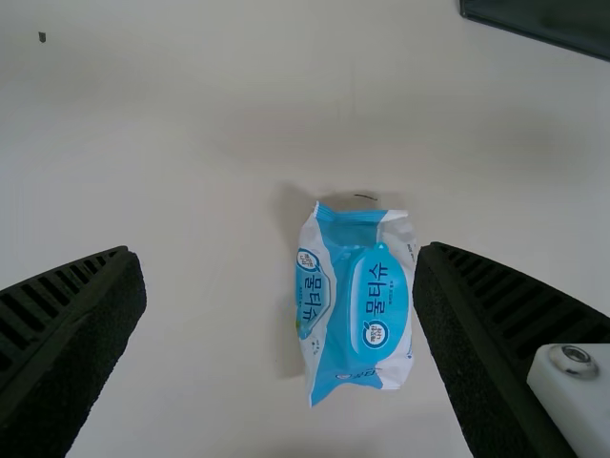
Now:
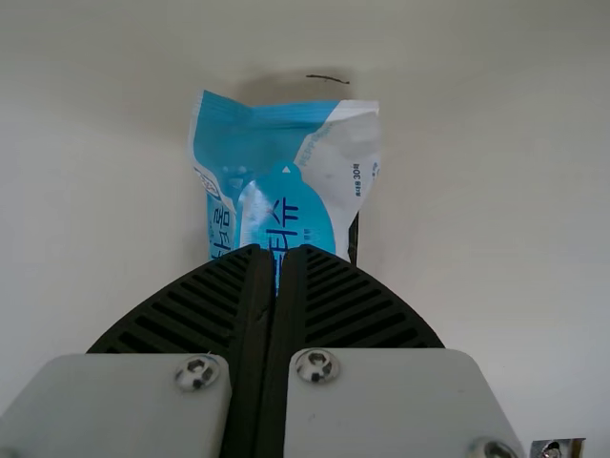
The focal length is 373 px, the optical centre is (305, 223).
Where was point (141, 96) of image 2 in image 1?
[257, 204]
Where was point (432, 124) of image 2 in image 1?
[419, 223]
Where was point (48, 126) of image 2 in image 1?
[190, 222]
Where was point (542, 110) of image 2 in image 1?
[470, 215]
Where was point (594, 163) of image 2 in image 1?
[497, 245]
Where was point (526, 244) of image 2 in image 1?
hidden
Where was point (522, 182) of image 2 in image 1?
hidden
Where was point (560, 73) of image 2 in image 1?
[475, 197]
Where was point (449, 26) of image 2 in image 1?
[423, 171]
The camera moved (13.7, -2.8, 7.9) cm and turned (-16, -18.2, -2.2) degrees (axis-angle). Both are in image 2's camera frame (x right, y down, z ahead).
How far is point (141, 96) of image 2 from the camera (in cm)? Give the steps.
Match in image 1: (257, 204)
Lens distortion: small
Corrected for the turn = (257, 204) rotated by (16, 18.2, 2.2) degrees = (381, 94)
Shift in x = 381 - 141 = 240 px
Pixels from centre = 381 - 305 = 76 px
Depth = (focal length * move right - pixels from centre * move ahead) / shift = (373 * 13.7 - 76 * 7.9) / 240 = (5110.1 - 600.4) / 240 = 4509.7 / 240 = 18.8 cm
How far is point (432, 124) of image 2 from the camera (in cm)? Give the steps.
Match in image 1: (419, 223)
Lens distortion: small
Corrected for the turn = (419, 223) rotated by (16, 18.2, 2.2) degrees = (580, 114)
Shift in x = 580 - 432 = 148 px
Pixels from centre = 580 - 305 = 275 px
Depth = (focal length * move right - pixels from centre * move ahead) / shift = (373 * 13.7 - 275 * 7.9) / 148 = (5110.1 - 2172.5) / 148 = 2937.6 / 148 = 19.8 cm
